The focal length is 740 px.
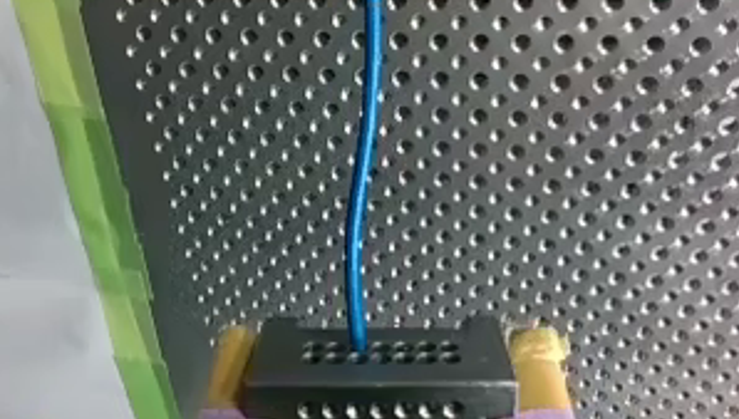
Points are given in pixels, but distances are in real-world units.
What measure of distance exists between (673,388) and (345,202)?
0.238 meters

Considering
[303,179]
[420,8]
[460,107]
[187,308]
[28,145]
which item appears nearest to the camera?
[420,8]

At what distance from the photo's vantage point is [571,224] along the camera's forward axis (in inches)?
16.34

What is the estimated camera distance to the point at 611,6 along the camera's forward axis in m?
0.347

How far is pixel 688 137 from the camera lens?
371 millimetres

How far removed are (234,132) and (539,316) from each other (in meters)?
0.215

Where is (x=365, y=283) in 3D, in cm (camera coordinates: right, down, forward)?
(-0.2, 4.8, 47.4)

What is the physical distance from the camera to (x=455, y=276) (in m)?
0.454

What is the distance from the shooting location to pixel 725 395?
0.459 meters

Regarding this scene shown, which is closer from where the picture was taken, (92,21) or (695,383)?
(92,21)

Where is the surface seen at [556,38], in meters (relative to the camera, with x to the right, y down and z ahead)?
(0.089, -0.081, 0.359)

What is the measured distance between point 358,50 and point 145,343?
11.82 inches

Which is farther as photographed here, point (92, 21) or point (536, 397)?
point (92, 21)

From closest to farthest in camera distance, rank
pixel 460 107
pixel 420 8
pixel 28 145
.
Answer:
pixel 420 8, pixel 460 107, pixel 28 145

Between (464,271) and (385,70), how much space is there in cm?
13.5

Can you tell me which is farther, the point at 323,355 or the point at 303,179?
the point at 303,179

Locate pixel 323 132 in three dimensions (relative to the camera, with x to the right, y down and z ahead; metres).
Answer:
(-0.025, -0.043, 0.418)

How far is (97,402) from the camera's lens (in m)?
0.621

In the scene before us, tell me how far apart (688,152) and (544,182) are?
0.237 feet

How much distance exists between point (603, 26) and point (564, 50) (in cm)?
2.1

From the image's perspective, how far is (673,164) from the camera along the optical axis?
38.1 centimetres

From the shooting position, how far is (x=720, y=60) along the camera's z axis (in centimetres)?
34.7

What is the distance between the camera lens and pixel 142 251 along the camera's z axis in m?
0.505
